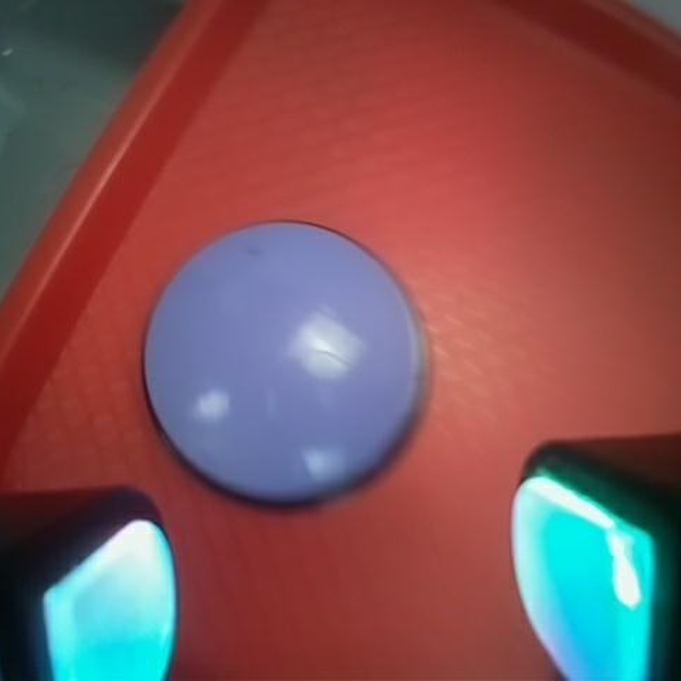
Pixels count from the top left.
### The button width, in inches? Tell me briefly.
For the button, the width is 2.8 inches.

